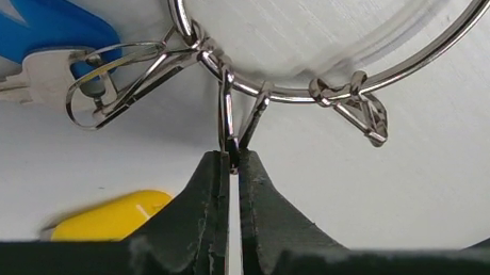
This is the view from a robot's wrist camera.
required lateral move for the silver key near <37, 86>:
Left.
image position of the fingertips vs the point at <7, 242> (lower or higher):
Higher.
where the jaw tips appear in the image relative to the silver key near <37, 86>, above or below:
Below.
